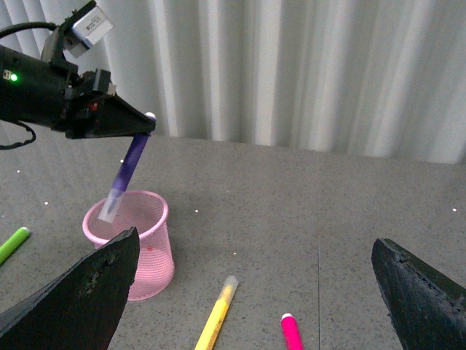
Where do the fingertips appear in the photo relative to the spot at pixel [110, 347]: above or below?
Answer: above
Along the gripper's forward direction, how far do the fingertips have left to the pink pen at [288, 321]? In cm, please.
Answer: ~11.0 centimeters
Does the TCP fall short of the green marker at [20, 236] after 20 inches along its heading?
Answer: no
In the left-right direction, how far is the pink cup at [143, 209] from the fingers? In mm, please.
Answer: left by 118 millimeters
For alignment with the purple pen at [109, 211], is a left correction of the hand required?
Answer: yes
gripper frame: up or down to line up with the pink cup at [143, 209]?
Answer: down
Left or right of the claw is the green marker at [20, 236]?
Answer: left
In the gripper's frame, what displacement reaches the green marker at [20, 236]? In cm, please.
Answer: left by 31.2 centimeters, down by 20.7 centimeters and forward by 23.5 centimeters
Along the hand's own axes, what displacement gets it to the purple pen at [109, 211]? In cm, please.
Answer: left by 14.8 centimeters, down by 12.6 centimeters and forward by 18.8 centimeters
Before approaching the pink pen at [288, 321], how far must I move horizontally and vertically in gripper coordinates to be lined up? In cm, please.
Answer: right by 5.0 centimeters and down by 20.9 centimeters
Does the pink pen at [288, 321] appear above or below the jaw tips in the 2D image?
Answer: below
